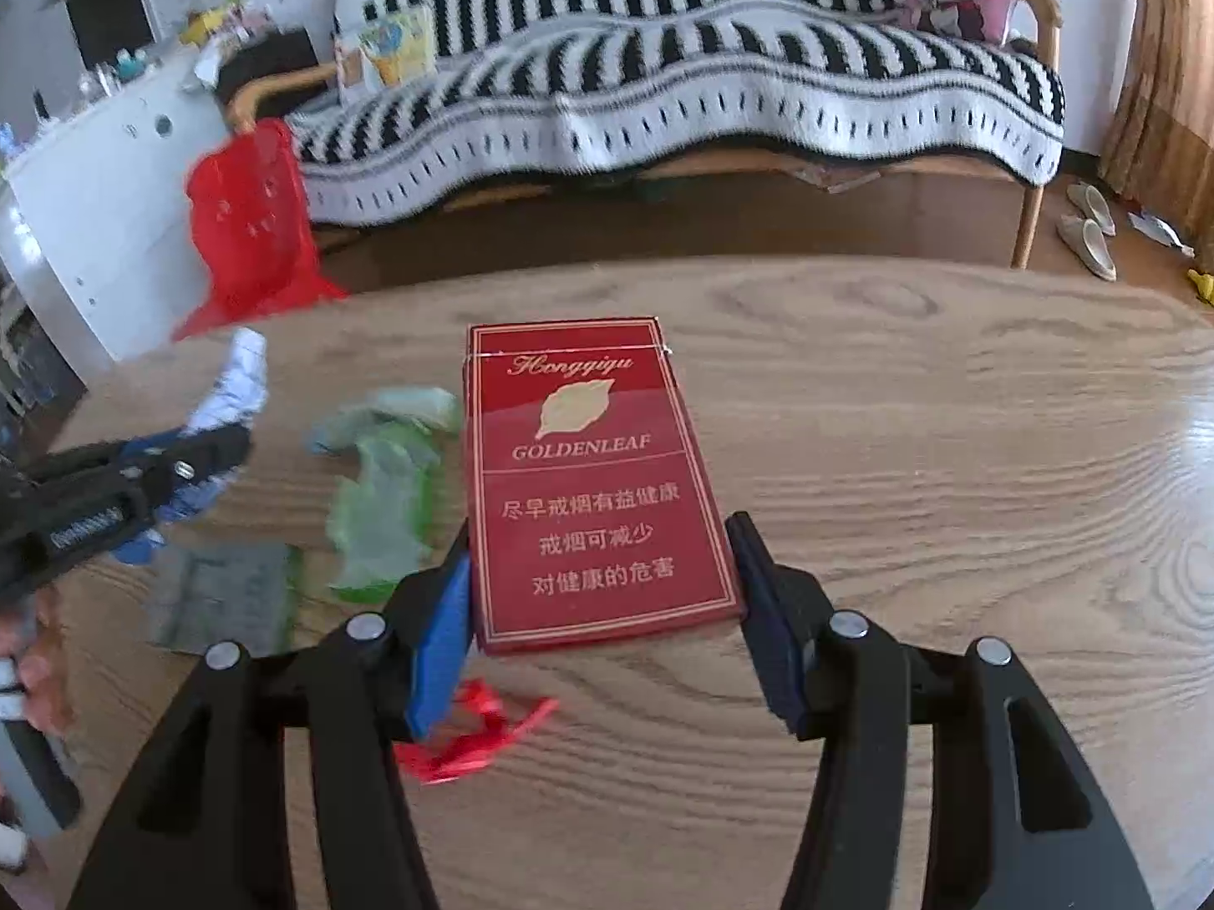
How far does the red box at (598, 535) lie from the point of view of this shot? That's 10.3 centimeters.
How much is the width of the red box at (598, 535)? Maybe 5.2 centimeters.
